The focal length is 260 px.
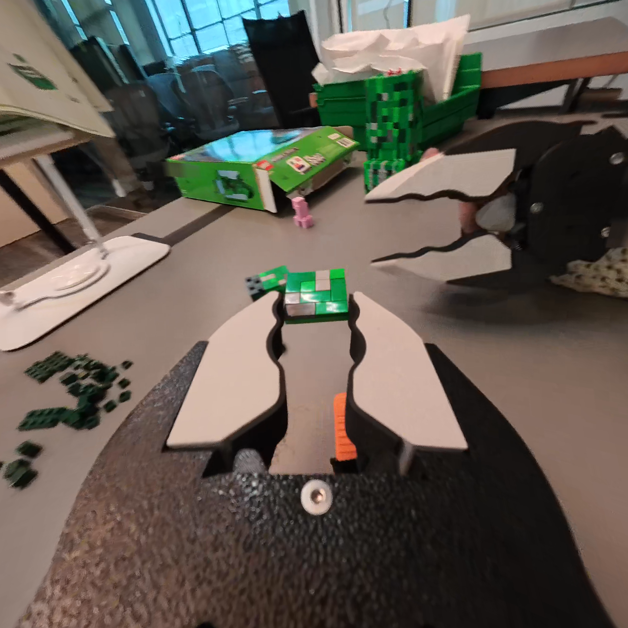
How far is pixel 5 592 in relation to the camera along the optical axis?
142 millimetres

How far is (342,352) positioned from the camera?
221 mm

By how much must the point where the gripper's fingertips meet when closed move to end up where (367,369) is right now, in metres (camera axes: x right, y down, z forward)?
(0.017, 0.027, -0.061)

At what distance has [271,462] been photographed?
16.8 cm

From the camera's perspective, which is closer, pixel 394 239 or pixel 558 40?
pixel 394 239

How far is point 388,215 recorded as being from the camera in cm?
37.9

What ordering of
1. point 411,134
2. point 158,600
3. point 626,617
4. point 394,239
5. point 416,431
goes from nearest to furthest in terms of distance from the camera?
point 158,600 → point 416,431 → point 626,617 → point 394,239 → point 411,134

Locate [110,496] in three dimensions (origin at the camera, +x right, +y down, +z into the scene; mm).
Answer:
(-41, 36, 53)

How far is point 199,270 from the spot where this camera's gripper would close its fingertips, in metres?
0.264

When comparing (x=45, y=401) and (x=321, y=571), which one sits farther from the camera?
(x=45, y=401)

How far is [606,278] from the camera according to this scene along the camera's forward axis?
8.16 inches

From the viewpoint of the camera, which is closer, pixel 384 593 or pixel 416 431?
pixel 384 593

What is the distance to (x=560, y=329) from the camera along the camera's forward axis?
0.204m

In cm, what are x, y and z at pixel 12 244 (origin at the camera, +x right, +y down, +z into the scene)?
(-298.3, -68.5, 261.0)

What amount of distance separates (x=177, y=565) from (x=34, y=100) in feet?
1.447

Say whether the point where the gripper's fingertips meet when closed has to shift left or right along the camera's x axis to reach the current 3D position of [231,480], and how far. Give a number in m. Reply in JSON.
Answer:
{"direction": "left", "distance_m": 0.016}

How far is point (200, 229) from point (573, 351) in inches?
19.40

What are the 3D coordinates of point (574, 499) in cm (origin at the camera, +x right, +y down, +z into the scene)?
(13.1, 9.3, 13.3)

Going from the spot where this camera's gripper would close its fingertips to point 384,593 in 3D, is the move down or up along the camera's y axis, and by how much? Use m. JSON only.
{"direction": "down", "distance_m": 0.050}

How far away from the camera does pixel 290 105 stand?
1.230 meters

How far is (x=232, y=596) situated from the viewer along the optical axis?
1.52 inches

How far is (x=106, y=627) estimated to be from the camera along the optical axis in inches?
1.42

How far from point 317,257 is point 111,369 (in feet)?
0.801

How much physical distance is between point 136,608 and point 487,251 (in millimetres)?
219

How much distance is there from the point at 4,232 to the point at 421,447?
4037mm

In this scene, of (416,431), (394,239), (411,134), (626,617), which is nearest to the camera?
(416,431)

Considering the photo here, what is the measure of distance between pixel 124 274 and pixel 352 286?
0.319 m
